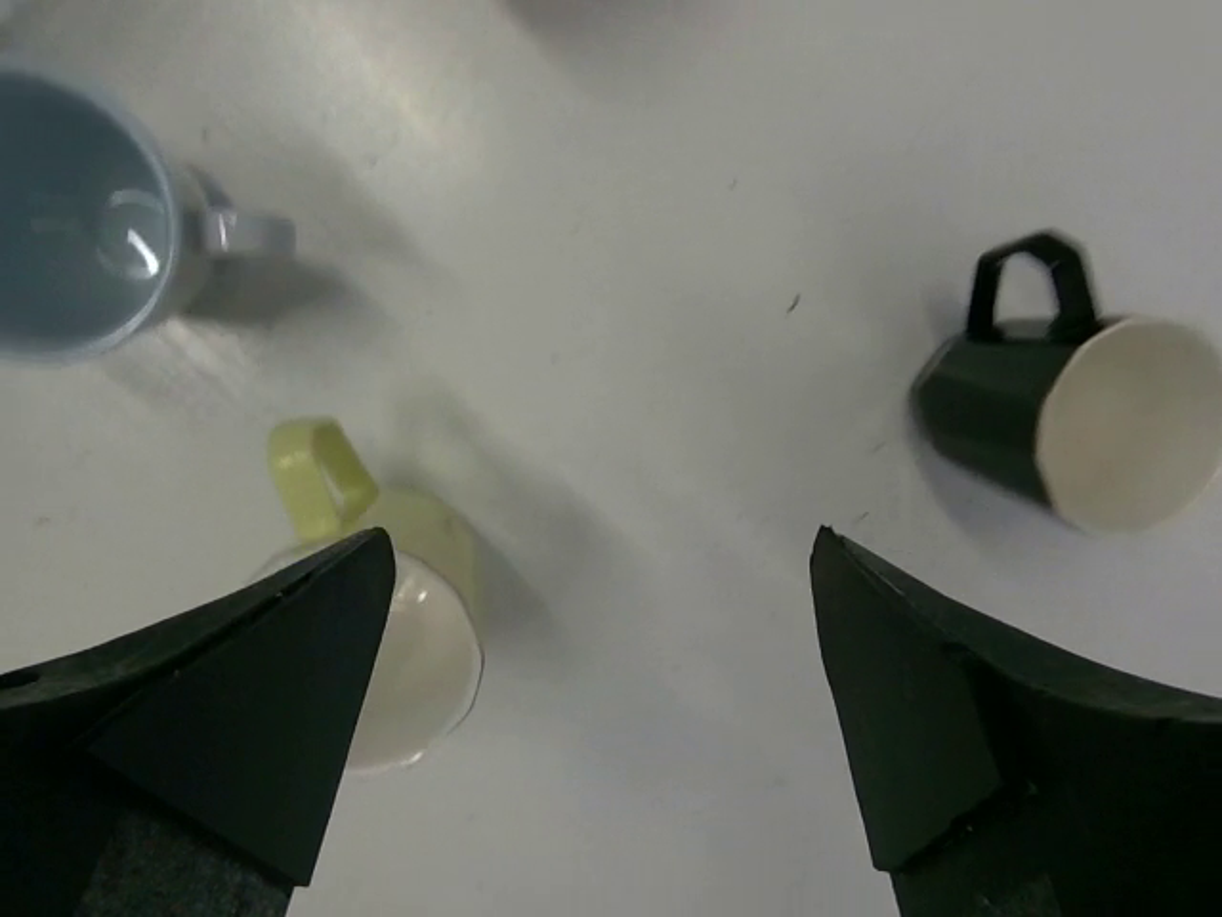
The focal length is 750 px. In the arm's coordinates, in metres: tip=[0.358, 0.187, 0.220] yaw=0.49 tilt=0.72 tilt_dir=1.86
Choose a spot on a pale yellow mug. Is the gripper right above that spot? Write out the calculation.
Pale yellow mug: pixel (430, 658)
Spot straight below the gripper: (544, 418)
Offset right in the image ≈ -0.046 m
Offset up in the image ≈ -0.069 m
Image right, in the arm's axes = (cos(yaw), sin(yaw)) = (cos(0.49), sin(0.49)) = (0.882, 0.471)
Image up, in the arm's axes = (-sin(yaw), cos(yaw)) = (-0.471, 0.882)
Move = offset right × image right + offset up × image up = -0.046 × (0.882, 0.471) + (-0.069) × (-0.471, 0.882) = (-0.008, -0.083) m
New position = tip + move = (0.358, 0.187) + (-0.008, -0.083) = (0.350, 0.104) m
Length of the move = √((-0.008)² + (-0.083)²) = 0.083 m
Lined up (within 0.02 m)? 0.083 ≥ 0.02, so no
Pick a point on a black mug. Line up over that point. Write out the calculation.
Black mug: pixel (1089, 411)
Spot straight below the gripper: (544, 418)
Offset right in the image ≈ 0.195 m
Offset up in the image ≈ 0.013 m
Image right, in the arm's axes = (cos(yaw), sin(yaw)) = (cos(0.49), sin(0.49)) = (0.882, 0.471)
Image up, in the arm's axes = (-sin(yaw), cos(yaw)) = (-0.471, 0.882)
Move = offset right × image right + offset up × image up = 0.195 × (0.882, 0.471) + 0.013 × (-0.471, 0.882) = (0.166, 0.103) m
New position = tip + move = (0.358, 0.187) + (0.166, 0.103) = (0.524, 0.290) m
Length of the move = √(0.166² + 0.103²) = 0.195 m
Lined up before the move (within 0.02 m)? 0.195 ≥ 0.02, so no
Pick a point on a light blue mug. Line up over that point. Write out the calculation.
Light blue mug: pixel (111, 230)
Spot straight below the gripper: (544, 418)
Offset right in the image ≈ -0.165 m
Offset up in the image ≈ 0.079 m
Image right, in the arm's axes = (cos(yaw), sin(yaw)) = (cos(0.49), sin(0.49)) = (0.882, 0.471)
Image up, in the arm's axes = (-sin(yaw), cos(yaw)) = (-0.471, 0.882)
Move = offset right × image right + offset up × image up = -0.165 × (0.882, 0.471) + 0.079 × (-0.471, 0.882) = (-0.183, -0.008) m
New position = tip + move = (0.358, 0.187) + (-0.183, -0.008) = (0.175, 0.179) m
Length of the move = √((-0.183)² + (-0.008)²) = 0.183 m
Lined up before the move (within 0.02 m)? 0.183 ≥ 0.02, so no
